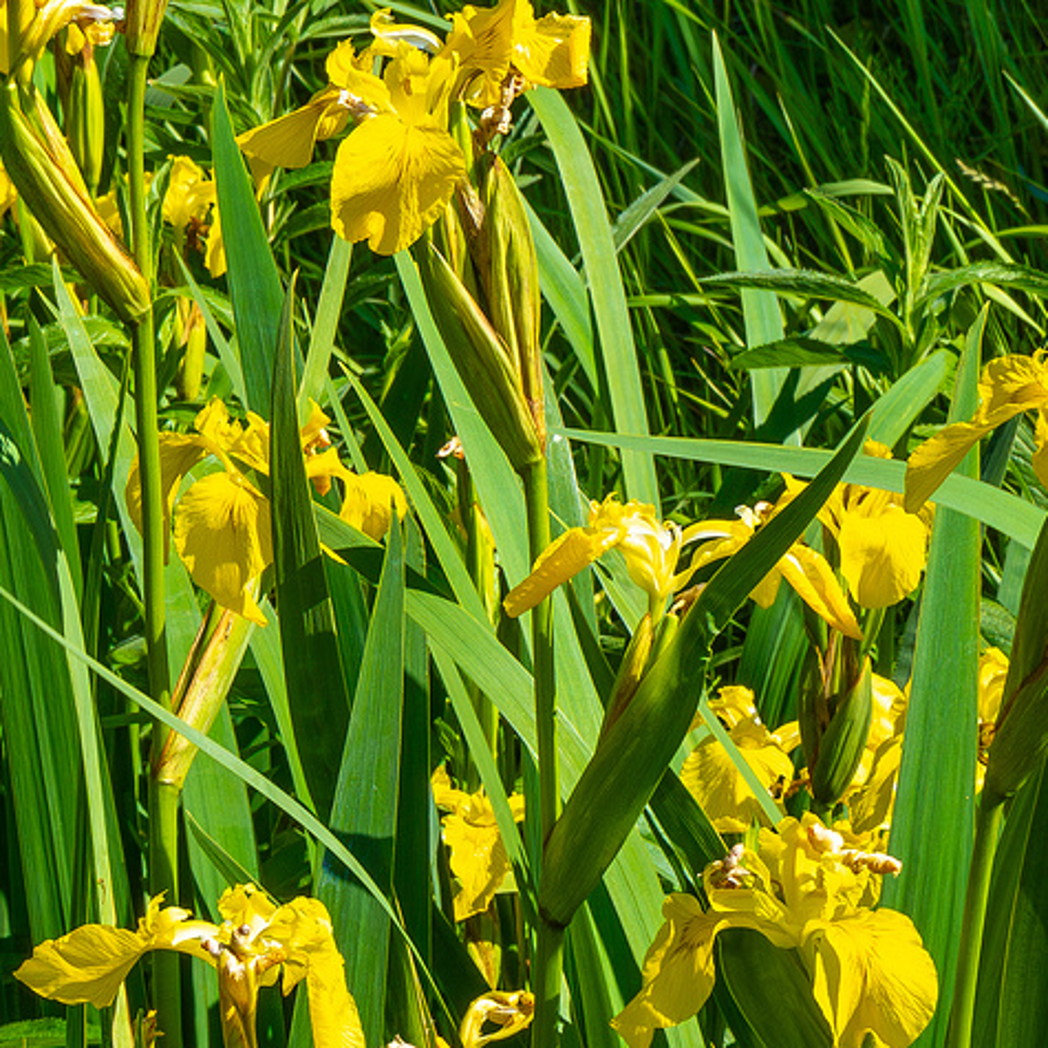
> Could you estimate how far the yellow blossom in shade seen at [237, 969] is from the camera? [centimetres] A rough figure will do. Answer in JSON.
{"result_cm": 80}
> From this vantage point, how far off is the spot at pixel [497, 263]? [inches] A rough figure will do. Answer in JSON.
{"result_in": 32}
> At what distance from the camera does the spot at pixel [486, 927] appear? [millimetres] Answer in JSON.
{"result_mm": 1034}
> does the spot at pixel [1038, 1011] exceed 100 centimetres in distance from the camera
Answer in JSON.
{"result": false}
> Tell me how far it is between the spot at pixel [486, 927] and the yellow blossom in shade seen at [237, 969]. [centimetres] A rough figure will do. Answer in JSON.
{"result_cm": 25}
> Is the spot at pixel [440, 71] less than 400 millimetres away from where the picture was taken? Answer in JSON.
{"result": false}
